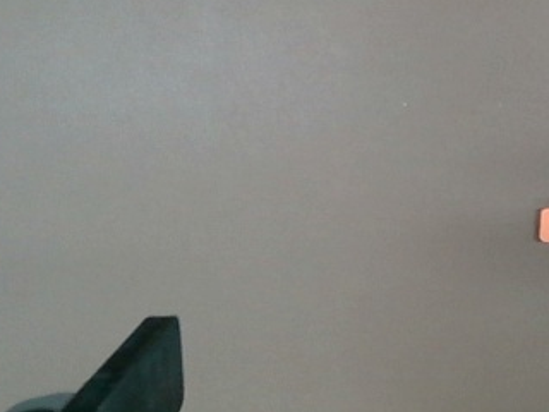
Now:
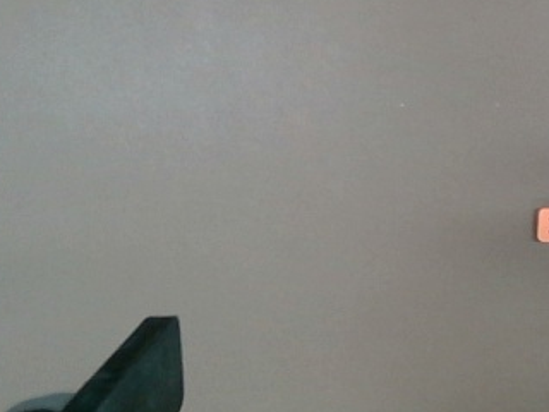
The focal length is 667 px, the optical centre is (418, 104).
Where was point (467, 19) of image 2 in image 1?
[470, 19]
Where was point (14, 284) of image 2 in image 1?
[16, 282]
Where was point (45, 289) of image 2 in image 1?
[47, 287]
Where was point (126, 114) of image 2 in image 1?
[128, 112]
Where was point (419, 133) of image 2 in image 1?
[421, 132]
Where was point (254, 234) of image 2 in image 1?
[256, 233]
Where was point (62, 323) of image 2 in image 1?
[64, 321]
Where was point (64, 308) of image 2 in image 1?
[66, 306]
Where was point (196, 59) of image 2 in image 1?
[199, 57]
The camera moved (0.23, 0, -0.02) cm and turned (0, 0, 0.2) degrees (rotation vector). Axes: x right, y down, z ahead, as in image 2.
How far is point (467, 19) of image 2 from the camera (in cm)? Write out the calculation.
Same point in image 1: (470, 19)
Lens distortion: small
With the camera's turn undone = (470, 19) rotated by (0, 0, -0.2) degrees = (470, 19)
Parallax in x = 470 − 467 = 3 px, too small to triangulate
Depth ≈ 63.3 cm
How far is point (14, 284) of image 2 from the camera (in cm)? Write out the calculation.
Same point in image 1: (16, 282)
Lens distortion: small
With the camera's turn undone = (16, 282) rotated by (0, 0, -0.2) degrees = (17, 283)
Parallax in x = 17 − 14 = 3 px, too small to triangulate
Depth ≈ 62.6 cm
